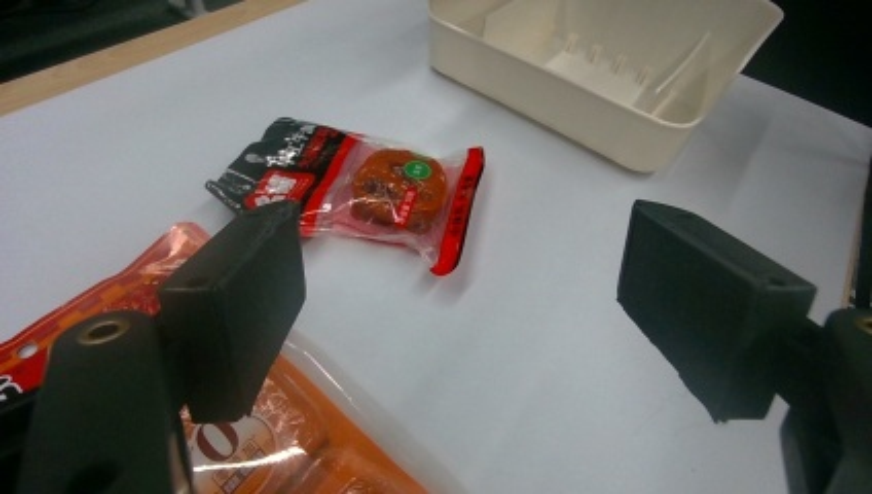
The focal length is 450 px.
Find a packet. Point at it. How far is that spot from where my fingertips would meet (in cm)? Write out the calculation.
Where the fingertips would meet: at (455, 228), depth ≈ 10.8 cm
Packet: at (379, 192), depth ≈ 26.8 cm
Ahead = object depth - fingertip depth = 26.8 - 10.8 = 16.0 cm
Right of the fingertips ≈ -3.9 cm
Down from the fingertips ≈ -2.8 cm
Total distance = sqrt(ahead^2 + right^2 + down^2) = sqrt(16.0^2 + (-3.9)^2 + (-2.8)^2) = 16.7 cm
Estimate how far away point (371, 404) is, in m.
0.210
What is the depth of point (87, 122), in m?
0.309
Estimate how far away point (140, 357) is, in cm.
6.2
